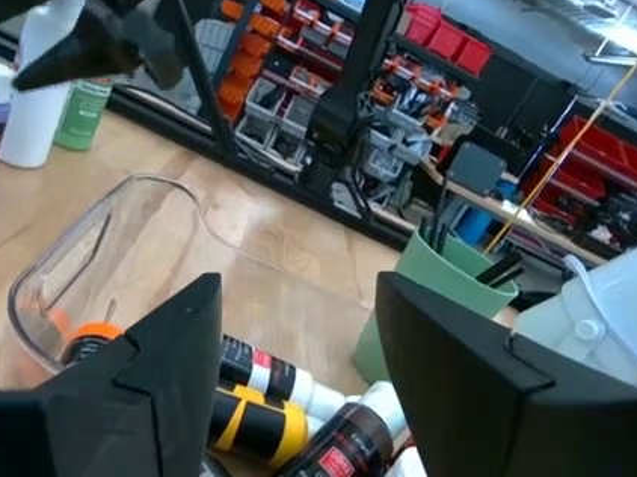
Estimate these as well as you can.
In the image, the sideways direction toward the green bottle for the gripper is left.
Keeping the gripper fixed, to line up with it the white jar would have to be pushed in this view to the right.
